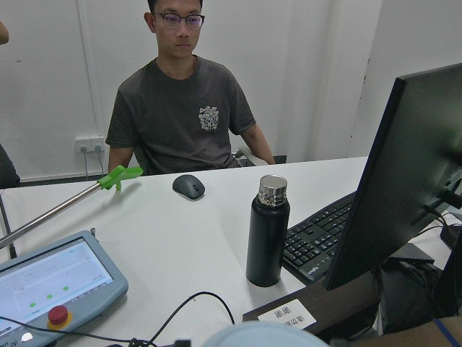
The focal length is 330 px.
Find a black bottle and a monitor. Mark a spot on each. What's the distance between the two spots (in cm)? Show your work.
Black bottle: at (270, 205), depth ≈ 58.2 cm
Monitor: at (409, 181), depth ≈ 45.1 cm
Gap across the image ≈ 17.9 cm
Depth gap = 58.2 - 45.1 = 13.1 cm
Distance = √(gap across the image² + depth gap²) = √(17.9² + 13.1²) = 22.2 cm
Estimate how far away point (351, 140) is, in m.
1.86
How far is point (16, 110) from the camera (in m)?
1.94
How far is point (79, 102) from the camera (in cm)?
200.8
